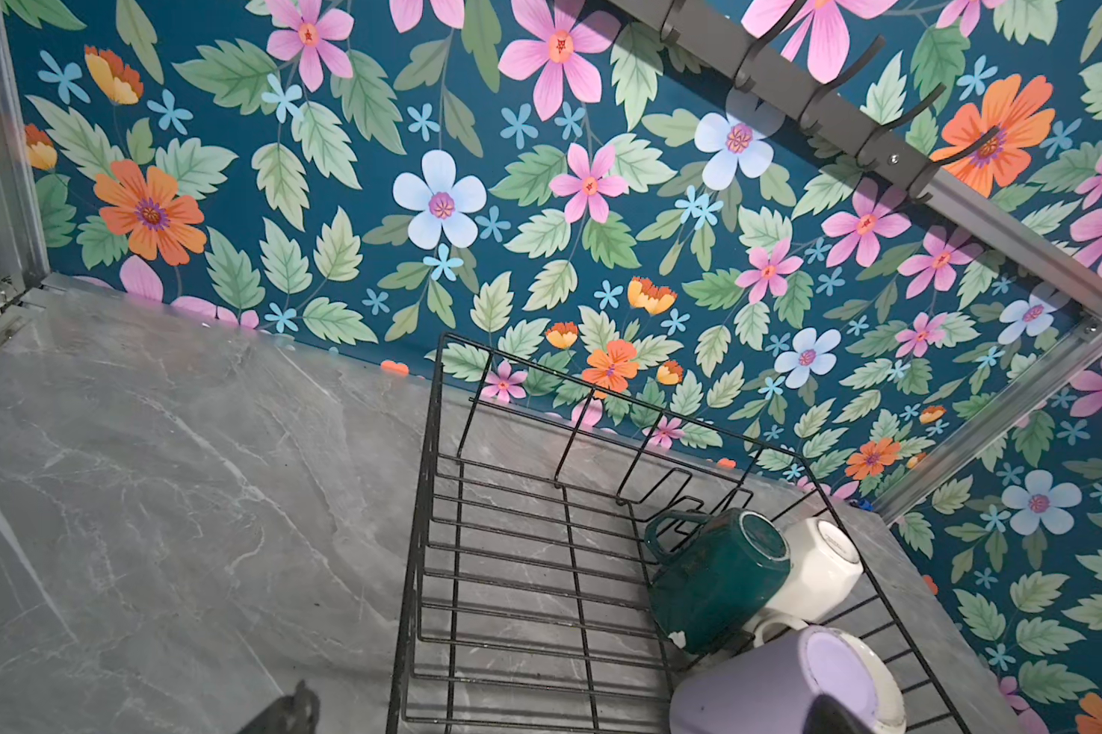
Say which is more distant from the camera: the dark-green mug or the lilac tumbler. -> the dark-green mug
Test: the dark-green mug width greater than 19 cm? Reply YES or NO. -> NO
